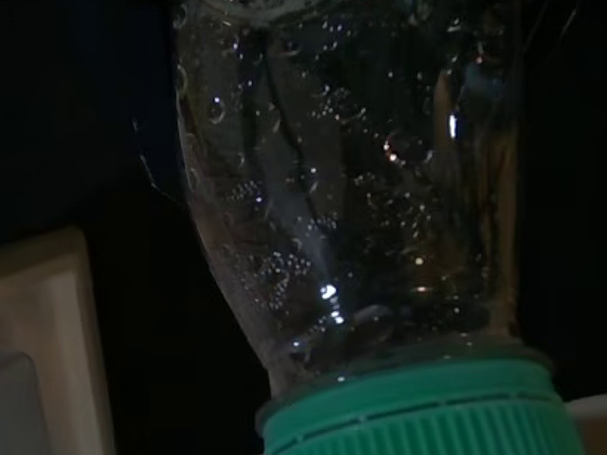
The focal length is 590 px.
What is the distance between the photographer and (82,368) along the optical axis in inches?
24.72

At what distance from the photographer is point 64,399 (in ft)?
1.99

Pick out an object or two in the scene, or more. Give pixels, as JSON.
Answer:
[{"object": "clear bottle", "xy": [347, 206]}]

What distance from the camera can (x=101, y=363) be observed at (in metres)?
0.66

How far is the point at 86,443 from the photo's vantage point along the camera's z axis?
2.078 ft

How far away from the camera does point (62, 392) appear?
605 millimetres

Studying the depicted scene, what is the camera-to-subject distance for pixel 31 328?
557 mm
